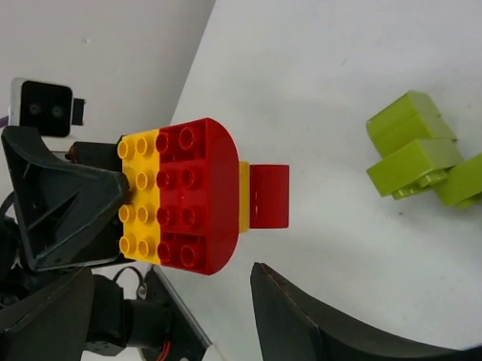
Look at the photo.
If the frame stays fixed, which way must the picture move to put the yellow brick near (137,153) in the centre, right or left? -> right
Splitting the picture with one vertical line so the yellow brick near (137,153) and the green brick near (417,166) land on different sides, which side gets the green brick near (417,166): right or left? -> right
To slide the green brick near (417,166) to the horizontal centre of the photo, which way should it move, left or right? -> left
